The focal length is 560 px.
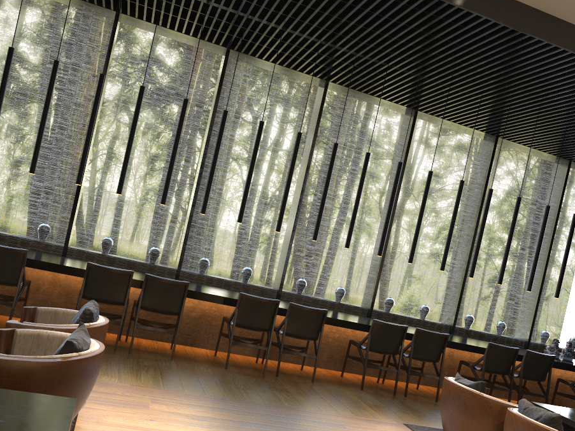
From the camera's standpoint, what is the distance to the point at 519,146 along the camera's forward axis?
941 centimetres

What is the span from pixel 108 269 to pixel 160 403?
182cm

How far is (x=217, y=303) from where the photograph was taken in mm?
6407

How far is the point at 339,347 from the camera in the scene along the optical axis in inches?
283

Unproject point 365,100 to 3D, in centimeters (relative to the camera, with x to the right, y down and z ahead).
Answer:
(118, -172, 865)

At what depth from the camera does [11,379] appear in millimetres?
2622

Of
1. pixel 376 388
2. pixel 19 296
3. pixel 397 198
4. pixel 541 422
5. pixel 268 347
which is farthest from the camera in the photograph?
pixel 397 198

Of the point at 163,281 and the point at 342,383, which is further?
the point at 342,383

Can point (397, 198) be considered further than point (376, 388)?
Yes

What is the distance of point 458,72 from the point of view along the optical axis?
6956 mm

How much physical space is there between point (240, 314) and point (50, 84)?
3242mm

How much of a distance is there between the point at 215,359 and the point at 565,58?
4.92 meters

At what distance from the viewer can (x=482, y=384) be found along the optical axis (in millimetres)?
4462

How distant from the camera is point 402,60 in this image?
7.09 m

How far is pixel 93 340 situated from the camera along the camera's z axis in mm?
3214

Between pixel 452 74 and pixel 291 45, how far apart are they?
6.72 feet

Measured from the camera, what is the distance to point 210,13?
7.19 m

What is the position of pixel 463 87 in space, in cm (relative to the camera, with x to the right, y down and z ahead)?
(227, -164, 739)

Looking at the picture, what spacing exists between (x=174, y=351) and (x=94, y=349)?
285 centimetres

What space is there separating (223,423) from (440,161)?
20.3 ft

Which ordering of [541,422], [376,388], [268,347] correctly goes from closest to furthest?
[541,422] < [268,347] < [376,388]

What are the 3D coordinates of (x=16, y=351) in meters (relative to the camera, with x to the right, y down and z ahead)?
(-1.57, 0.79, 3.23)
